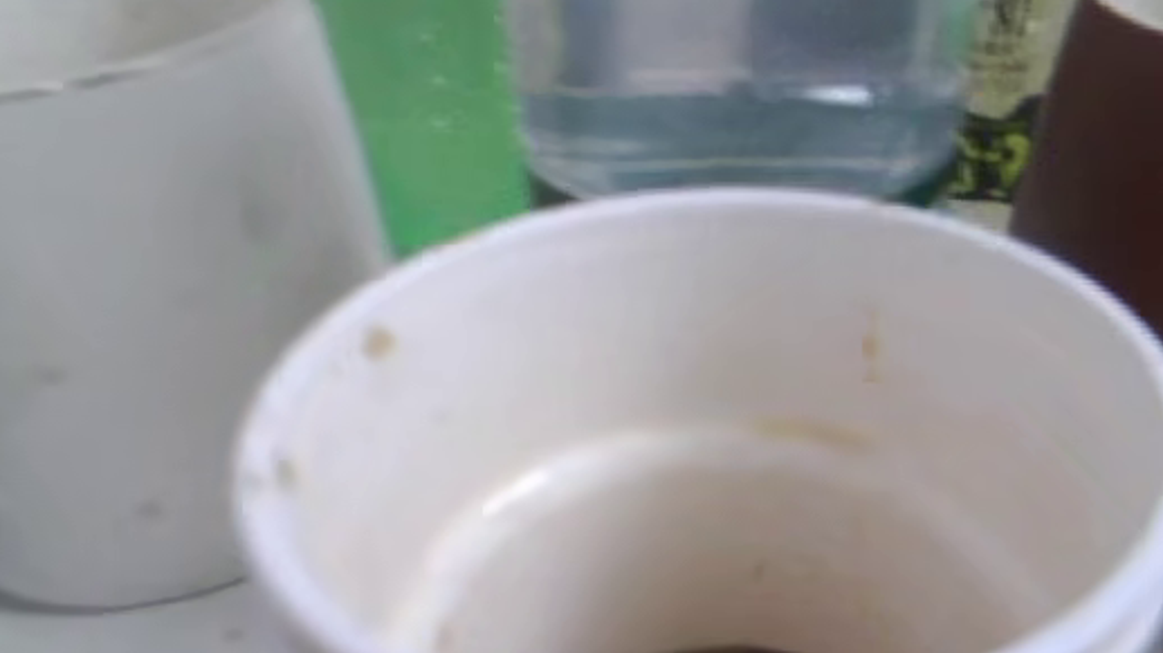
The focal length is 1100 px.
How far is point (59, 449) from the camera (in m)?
0.167
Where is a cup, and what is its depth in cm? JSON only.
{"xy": [616, 434], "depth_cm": 11.0}
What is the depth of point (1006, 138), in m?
0.269
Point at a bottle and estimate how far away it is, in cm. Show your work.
Pixel: (667, 70)
Edge pixels: (517, 79), (966, 79)
Size in pixels = 966 - 517 = 449 px
Physical size ≈ 5.4 cm
Distance from the camera = focal length × physical size / size in pixels = 1100 × 5.4 / 449 = 13.2 cm
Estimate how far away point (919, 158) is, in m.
0.132
